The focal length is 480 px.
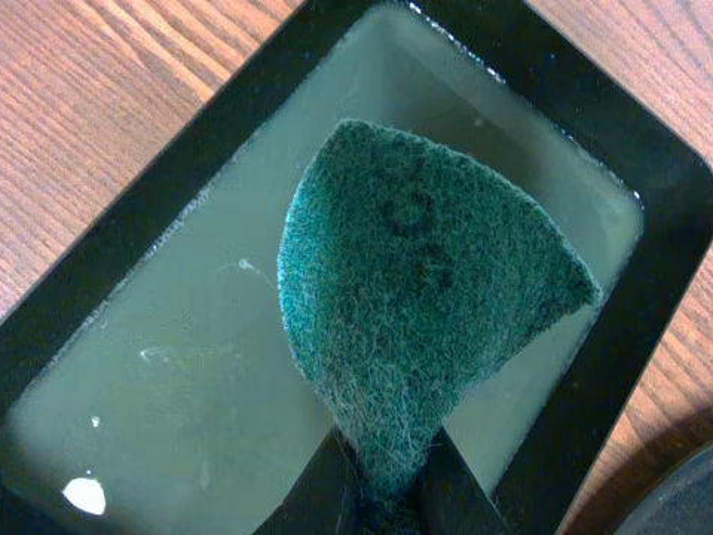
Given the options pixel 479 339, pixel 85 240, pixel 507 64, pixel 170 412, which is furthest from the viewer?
pixel 507 64

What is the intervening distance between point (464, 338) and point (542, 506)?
141mm

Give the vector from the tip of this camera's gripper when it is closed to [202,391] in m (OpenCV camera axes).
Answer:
(-0.064, 0.013, 0.092)

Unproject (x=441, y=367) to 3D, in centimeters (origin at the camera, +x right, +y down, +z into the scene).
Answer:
(1.3, 1.5, 7.1)

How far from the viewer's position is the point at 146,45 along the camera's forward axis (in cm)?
20.5

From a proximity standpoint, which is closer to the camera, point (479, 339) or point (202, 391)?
point (479, 339)

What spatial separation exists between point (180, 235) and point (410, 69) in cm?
12.5

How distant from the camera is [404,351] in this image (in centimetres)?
7.1

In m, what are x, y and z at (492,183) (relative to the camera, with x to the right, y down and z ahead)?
(0.023, -0.014, 0.079)

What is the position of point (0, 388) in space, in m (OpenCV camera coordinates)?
(-0.115, 0.039, 0.163)

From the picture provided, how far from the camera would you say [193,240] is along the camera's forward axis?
19.4cm

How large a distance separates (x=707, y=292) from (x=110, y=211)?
10.68 inches

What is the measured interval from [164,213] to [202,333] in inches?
1.87

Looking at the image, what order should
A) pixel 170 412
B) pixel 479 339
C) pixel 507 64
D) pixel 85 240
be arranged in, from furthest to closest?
pixel 507 64, pixel 170 412, pixel 85 240, pixel 479 339

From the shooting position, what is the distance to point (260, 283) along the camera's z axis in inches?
7.73

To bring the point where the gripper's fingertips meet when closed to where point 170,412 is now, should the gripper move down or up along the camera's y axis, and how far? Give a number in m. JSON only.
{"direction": "down", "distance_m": 0.020}

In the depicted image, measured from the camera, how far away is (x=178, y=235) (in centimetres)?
19.3

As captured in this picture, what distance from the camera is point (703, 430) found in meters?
0.23

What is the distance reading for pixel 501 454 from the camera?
0.666 ft

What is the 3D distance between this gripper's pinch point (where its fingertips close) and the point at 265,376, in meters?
0.10

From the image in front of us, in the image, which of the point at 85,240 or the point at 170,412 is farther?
the point at 170,412

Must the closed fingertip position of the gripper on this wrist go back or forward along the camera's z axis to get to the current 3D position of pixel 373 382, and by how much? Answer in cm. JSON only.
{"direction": "back", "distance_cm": 2.5}

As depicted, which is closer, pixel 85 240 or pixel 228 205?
pixel 85 240

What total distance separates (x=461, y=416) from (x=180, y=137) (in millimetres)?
153

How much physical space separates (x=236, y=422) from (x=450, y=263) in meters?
0.14

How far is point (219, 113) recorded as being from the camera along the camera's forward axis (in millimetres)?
172

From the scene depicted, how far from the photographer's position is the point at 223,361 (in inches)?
7.48
